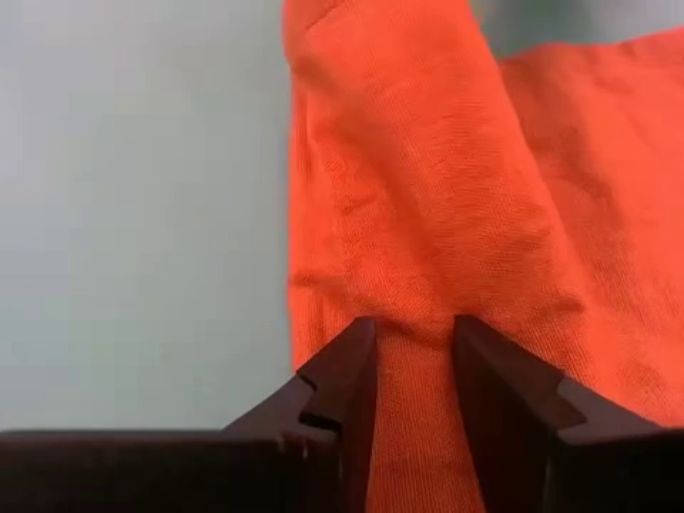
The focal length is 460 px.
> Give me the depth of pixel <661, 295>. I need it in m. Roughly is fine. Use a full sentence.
Pixel <661, 295> sits 0.12 m from the camera.
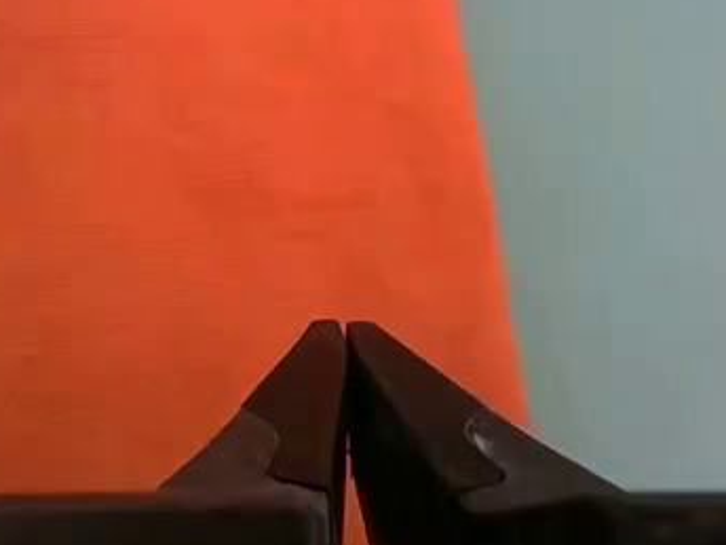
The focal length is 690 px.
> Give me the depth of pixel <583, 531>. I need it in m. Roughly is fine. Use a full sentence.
Pixel <583, 531> sits 0.04 m from the camera.
